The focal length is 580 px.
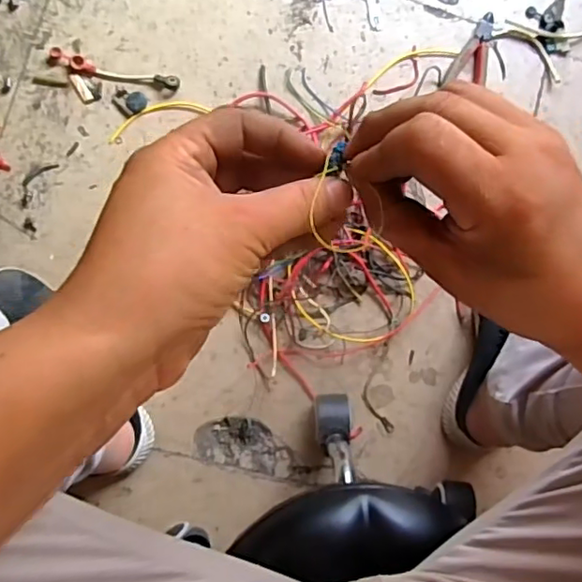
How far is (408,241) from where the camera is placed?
0.783 feet

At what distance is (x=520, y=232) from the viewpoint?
0.663ft

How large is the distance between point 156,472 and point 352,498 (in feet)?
0.863

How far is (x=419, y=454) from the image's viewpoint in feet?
2.301

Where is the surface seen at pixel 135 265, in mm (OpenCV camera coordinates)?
(-52, -9, 203)

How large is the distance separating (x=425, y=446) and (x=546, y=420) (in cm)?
19.9

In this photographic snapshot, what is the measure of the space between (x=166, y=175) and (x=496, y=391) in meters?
0.472

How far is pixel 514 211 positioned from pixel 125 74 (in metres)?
0.582

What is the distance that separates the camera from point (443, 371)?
2.287ft

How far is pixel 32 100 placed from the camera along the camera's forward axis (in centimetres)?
65.9

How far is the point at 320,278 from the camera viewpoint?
2.220 ft

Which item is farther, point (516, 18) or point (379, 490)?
point (516, 18)

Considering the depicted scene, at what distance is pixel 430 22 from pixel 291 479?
57.6 cm

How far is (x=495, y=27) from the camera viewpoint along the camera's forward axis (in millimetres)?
693

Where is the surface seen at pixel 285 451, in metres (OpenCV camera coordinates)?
(-0.003, 0.181, 0.688)

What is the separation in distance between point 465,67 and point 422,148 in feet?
1.853

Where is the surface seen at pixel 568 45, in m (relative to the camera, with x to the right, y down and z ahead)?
(0.358, -0.316, 0.702)

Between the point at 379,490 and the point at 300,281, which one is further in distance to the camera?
the point at 300,281

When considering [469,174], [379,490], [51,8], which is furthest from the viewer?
[51,8]

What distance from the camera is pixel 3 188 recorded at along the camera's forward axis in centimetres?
65.9

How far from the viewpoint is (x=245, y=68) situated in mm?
675

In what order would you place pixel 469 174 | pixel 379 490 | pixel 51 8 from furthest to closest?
pixel 51 8
pixel 379 490
pixel 469 174
